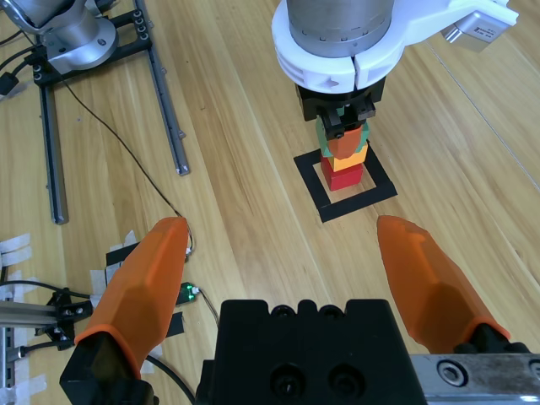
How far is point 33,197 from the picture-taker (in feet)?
1.608

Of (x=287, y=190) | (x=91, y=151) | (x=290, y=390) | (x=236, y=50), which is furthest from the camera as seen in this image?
(x=236, y=50)

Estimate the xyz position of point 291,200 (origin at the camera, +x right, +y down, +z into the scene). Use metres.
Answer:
(0.028, -0.012, 0.434)

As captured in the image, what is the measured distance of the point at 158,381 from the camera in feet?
1.230

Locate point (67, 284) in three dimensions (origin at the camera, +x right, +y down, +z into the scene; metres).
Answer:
(-0.269, 0.100, 0.434)

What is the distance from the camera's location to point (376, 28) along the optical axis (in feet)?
0.647

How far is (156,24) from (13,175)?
351mm

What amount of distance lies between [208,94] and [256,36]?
0.134 meters

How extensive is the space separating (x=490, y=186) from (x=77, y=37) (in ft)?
2.043

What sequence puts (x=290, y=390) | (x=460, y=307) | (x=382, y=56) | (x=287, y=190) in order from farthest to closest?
(x=287, y=190)
(x=382, y=56)
(x=460, y=307)
(x=290, y=390)

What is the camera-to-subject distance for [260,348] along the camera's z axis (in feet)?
0.234

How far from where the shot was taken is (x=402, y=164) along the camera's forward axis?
430 mm

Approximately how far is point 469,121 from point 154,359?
1.637 ft

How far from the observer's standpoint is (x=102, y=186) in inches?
18.95

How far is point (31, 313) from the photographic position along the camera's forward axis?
359 millimetres

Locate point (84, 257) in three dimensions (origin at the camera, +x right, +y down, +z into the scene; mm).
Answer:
(-251, 65, 444)

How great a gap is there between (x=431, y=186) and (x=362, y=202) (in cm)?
8.9

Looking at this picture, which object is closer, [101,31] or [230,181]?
[230,181]

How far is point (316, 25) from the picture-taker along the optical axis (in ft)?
0.634

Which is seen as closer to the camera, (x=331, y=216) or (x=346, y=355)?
(x=346, y=355)

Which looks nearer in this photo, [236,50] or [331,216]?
[331,216]

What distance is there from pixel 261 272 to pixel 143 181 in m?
0.218

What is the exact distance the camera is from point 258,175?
0.454 metres
